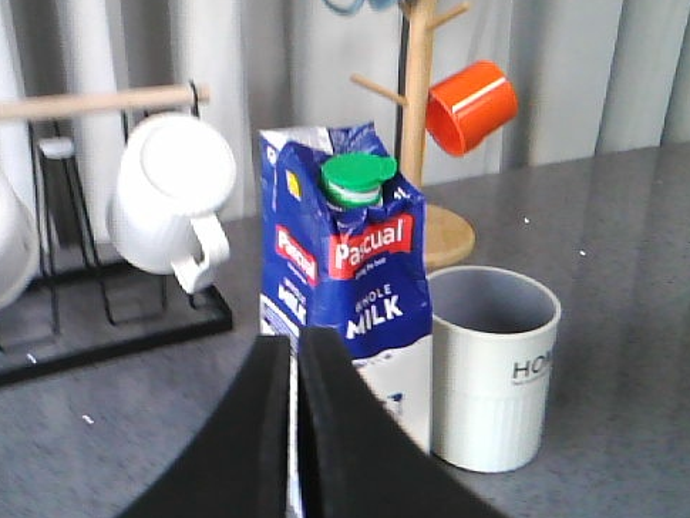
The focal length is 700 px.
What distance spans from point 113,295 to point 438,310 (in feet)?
0.932

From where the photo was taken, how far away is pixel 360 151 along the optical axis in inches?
13.56

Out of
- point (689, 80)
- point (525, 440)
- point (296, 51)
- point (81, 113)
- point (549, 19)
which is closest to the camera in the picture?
point (525, 440)

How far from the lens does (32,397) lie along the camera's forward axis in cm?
47.0

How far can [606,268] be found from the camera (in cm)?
65.2

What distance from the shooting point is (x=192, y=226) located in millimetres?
462

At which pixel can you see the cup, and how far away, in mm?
(498, 365), 389 mm

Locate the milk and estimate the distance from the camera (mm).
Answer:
(349, 286), 317 mm

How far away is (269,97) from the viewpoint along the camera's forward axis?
738mm

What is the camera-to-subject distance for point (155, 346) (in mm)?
523

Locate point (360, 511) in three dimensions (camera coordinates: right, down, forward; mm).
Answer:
(1, 23, 68)

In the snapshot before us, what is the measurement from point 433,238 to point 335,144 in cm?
34.0

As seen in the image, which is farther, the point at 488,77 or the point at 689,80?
the point at 689,80

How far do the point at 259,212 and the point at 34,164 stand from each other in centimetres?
24.0

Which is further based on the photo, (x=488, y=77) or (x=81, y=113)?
(x=488, y=77)

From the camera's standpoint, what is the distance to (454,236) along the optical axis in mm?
679

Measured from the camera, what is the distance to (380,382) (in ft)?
1.152

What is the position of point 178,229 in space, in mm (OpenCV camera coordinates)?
(-111, -19, 459)

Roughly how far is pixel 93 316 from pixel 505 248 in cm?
38.1
